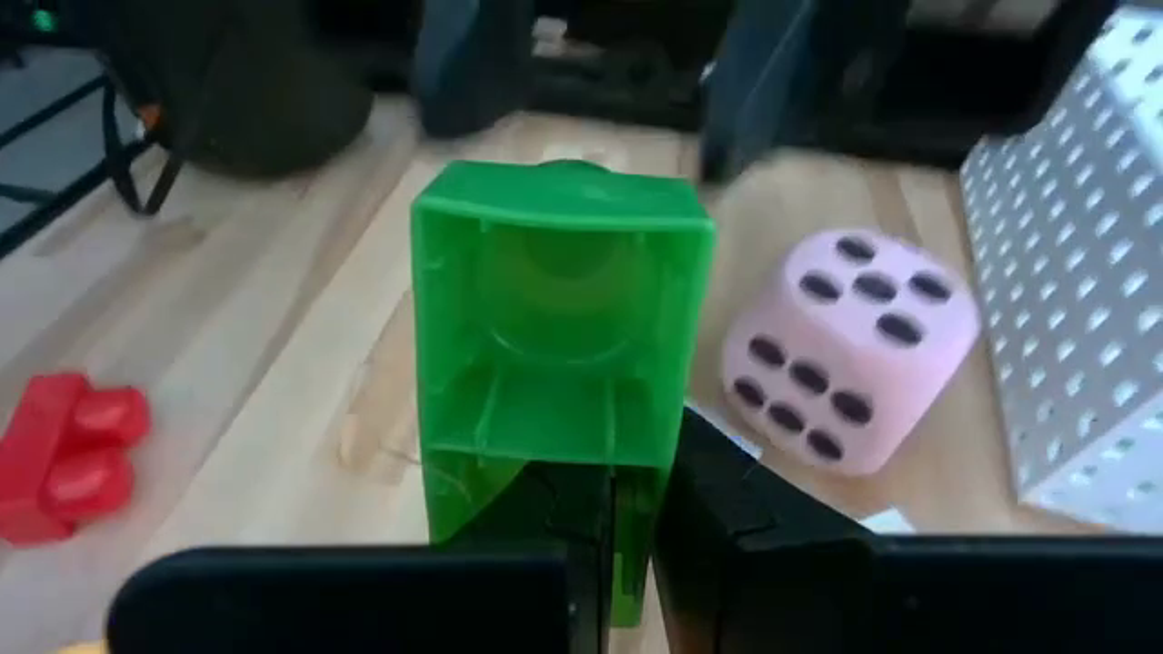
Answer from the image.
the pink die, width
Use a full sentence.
The real width of the pink die is roughly 7.3 cm.
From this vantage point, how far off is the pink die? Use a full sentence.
The pink die is at a depth of 22.0 cm.
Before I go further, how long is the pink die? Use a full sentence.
In the real world, the longest dimension of the pink die is about 10.3 cm.
